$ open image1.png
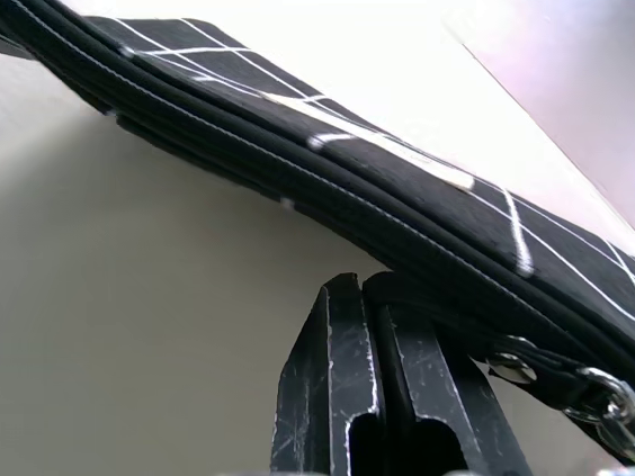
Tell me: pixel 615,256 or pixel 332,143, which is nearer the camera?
Pixel 332,143
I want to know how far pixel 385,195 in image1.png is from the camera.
Around 6.9cm
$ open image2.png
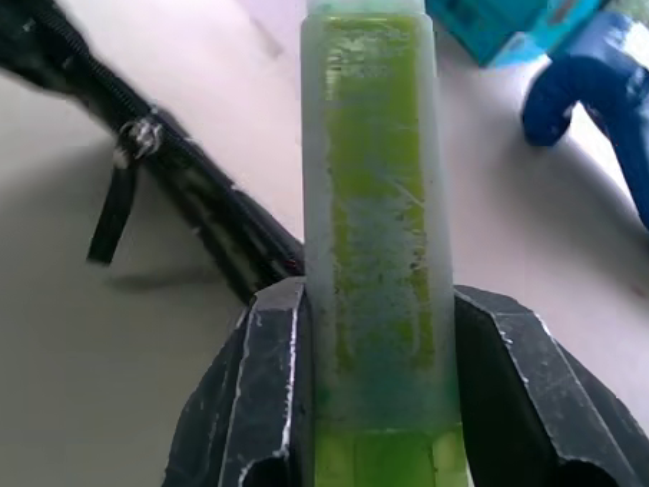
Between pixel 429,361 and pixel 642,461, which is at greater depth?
Pixel 429,361
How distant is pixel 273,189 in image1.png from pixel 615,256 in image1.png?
Around 8.6cm
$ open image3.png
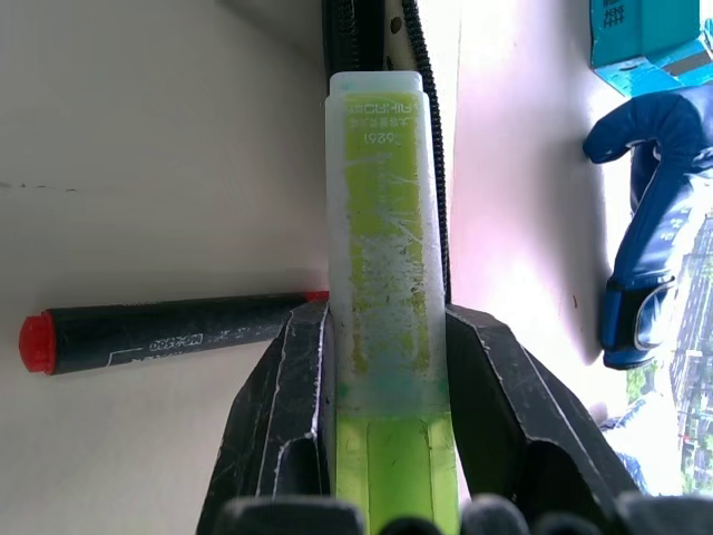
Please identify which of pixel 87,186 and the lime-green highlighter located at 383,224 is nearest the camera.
The lime-green highlighter located at 383,224
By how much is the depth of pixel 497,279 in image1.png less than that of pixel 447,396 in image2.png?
2.1cm
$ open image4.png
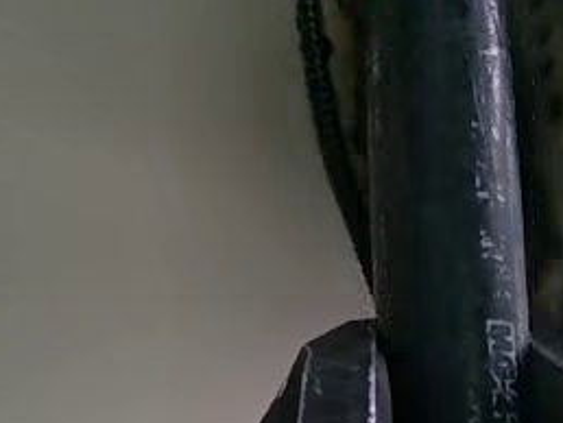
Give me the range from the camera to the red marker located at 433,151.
Around 9.7cm
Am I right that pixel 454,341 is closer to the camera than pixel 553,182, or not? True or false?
True
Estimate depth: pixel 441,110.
Around 9.9cm
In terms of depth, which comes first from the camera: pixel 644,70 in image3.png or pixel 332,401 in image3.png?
Pixel 332,401 in image3.png
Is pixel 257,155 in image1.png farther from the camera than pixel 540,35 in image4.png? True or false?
False
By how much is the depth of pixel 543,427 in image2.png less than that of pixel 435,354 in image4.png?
2.6cm
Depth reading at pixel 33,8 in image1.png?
Around 7.9cm
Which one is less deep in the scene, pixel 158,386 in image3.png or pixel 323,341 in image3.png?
Pixel 323,341 in image3.png
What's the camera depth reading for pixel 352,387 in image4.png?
Around 7.6cm
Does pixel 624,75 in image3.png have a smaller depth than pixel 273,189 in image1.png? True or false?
False
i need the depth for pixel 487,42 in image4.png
Around 10.4cm
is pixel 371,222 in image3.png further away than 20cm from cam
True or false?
False
